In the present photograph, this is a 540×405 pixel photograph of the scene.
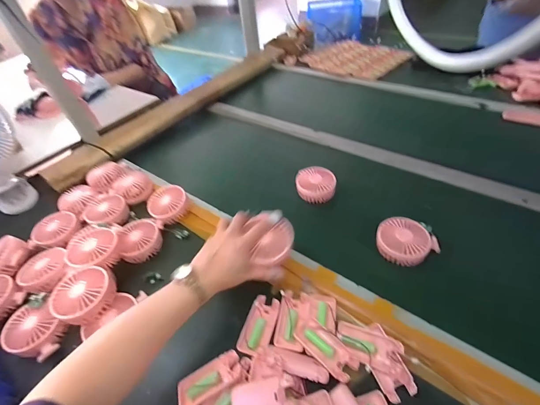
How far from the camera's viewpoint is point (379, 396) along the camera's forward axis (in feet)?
1.247

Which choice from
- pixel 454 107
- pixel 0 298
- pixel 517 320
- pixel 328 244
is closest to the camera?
pixel 517 320

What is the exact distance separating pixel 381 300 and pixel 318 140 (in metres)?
0.510

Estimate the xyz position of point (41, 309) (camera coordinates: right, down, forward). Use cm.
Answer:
(-38.3, 18.0, 47.0)

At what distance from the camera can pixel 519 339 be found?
43.3 cm

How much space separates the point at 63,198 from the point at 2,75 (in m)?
1.332

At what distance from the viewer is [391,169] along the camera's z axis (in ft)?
2.154

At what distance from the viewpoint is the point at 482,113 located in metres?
0.787

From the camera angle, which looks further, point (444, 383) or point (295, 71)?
point (295, 71)

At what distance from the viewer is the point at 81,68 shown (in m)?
1.191

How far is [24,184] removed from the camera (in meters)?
0.733

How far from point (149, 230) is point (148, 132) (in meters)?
0.402

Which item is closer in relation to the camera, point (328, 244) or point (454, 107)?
point (328, 244)

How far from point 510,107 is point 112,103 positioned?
4.273ft

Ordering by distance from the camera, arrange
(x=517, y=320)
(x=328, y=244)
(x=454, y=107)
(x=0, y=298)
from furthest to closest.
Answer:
(x=454, y=107) → (x=328, y=244) → (x=0, y=298) → (x=517, y=320)

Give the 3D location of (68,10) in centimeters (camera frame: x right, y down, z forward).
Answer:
(-75.4, -71.8, 104.8)

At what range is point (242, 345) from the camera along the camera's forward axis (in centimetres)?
43.9

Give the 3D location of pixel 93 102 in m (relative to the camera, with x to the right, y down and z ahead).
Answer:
(-0.638, -0.361, 1.014)

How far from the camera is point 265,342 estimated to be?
0.440 m

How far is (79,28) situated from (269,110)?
83.1cm

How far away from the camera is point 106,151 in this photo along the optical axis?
800 millimetres

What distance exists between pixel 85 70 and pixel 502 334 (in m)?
1.611

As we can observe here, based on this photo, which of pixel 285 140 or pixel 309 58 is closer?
pixel 285 140
